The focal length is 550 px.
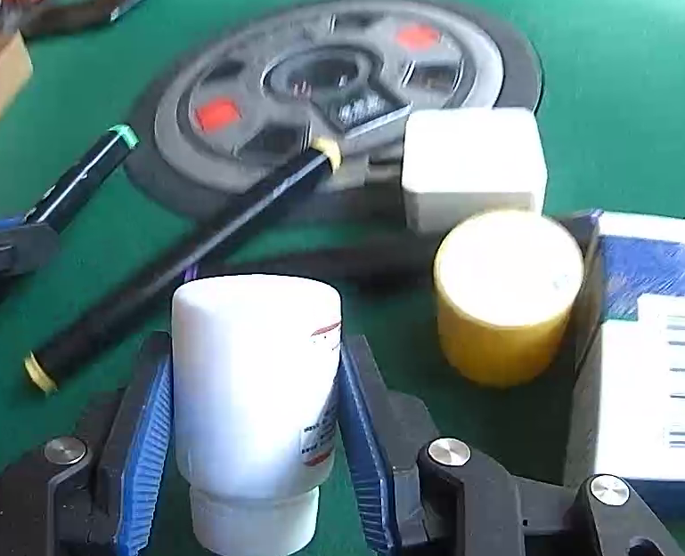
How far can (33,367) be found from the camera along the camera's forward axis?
166 mm

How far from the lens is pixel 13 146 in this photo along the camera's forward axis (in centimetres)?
29.9

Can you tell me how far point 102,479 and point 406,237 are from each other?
0.458ft

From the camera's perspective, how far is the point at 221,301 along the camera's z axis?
99 millimetres

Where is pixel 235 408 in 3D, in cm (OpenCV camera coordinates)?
(-1.9, 2.4, 9.7)

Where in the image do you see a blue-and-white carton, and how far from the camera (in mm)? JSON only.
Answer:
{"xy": [656, 350], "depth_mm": 113}

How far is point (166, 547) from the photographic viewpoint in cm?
13.3

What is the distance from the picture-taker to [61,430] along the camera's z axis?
0.532 ft

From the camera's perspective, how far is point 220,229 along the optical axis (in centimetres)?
19.7

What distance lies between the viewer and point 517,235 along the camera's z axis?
14.5 cm

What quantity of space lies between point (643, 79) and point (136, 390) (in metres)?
0.27

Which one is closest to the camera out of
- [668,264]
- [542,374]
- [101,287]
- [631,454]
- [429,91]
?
[631,454]

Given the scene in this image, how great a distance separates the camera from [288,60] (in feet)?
0.97

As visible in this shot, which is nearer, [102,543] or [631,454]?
[102,543]

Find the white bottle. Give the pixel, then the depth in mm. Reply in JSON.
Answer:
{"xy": [256, 358], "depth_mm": 96}

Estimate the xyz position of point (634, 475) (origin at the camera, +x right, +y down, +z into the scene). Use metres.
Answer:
(0.061, 0.041, 0.096)

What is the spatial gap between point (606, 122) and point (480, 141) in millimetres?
79

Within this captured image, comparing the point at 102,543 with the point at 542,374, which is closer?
the point at 102,543
